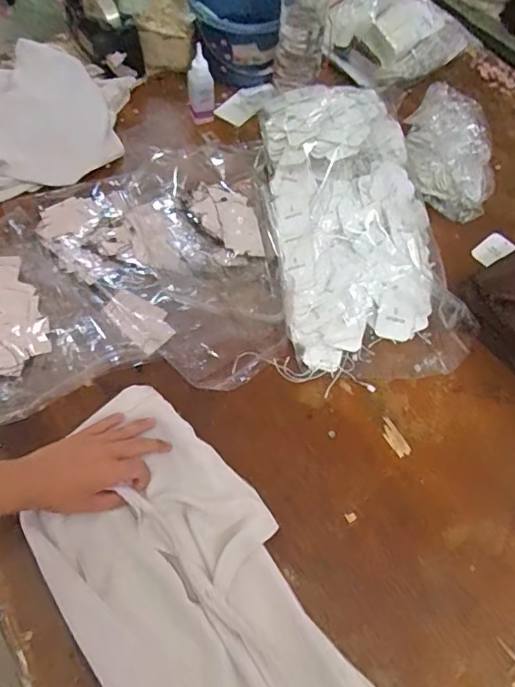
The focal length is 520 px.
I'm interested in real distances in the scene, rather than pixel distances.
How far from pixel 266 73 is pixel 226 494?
29.81 inches

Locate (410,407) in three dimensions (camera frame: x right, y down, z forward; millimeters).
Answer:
(202, 85, 686)

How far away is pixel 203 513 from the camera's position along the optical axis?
575 millimetres

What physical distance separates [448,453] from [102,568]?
43.6 centimetres

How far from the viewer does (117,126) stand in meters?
0.904

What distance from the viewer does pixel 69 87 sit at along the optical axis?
0.888m

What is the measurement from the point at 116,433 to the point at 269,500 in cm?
19.7

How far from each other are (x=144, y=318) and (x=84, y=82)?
469 millimetres

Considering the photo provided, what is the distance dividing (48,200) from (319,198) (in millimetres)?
422

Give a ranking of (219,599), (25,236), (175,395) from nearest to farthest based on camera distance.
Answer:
(219,599) → (175,395) → (25,236)

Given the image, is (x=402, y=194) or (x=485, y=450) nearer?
(x=485, y=450)

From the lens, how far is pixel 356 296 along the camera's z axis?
721mm

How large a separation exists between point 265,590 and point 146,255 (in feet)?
1.584

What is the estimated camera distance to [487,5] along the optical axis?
2.037 m

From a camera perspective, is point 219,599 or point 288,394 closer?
point 219,599

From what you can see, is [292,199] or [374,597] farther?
[292,199]

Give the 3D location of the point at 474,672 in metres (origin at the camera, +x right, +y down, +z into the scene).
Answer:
(0.226, 0.344, 0.540)

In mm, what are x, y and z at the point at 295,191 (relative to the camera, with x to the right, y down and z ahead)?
(57, -233, 792)

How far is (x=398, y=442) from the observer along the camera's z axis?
2.171 ft

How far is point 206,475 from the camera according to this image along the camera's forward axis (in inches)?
23.29

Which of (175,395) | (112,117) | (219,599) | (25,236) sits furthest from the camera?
(112,117)

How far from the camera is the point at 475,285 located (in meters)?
0.722

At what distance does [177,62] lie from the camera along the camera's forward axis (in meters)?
0.953
